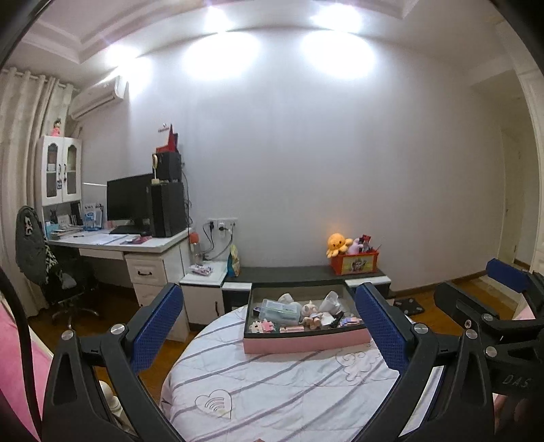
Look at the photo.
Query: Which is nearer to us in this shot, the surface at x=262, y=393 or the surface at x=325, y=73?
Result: The surface at x=262, y=393.
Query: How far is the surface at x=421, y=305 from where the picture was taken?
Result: 1.40 m.
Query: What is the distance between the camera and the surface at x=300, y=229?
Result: 1.55 m.
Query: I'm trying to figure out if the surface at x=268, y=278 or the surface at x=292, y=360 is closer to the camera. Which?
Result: The surface at x=292, y=360.
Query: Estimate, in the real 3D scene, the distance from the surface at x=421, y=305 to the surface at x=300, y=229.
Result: 1.34 m.
